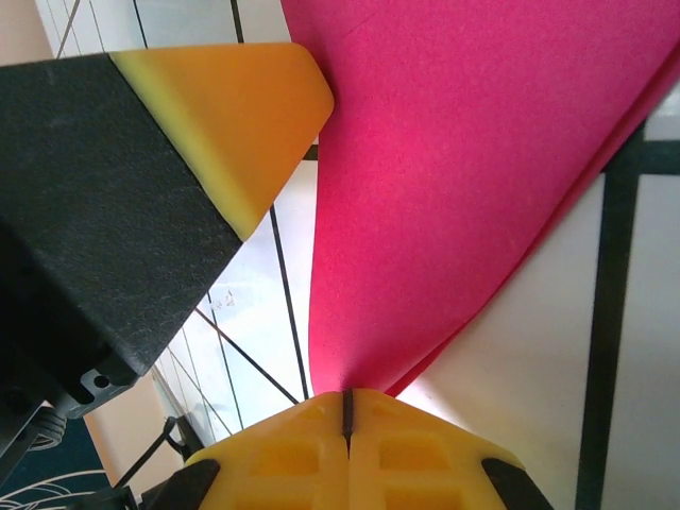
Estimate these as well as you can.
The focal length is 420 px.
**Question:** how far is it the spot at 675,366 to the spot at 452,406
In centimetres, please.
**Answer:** Straight line: 4.6 cm.

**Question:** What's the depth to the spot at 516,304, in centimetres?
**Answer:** 7.0 cm or so.

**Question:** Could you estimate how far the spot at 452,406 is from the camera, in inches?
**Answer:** Looks like 3.6 in.

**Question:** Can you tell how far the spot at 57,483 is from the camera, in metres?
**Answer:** 0.634 m, roughly.

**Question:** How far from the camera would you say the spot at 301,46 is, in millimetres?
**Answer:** Estimated at 86 mm.

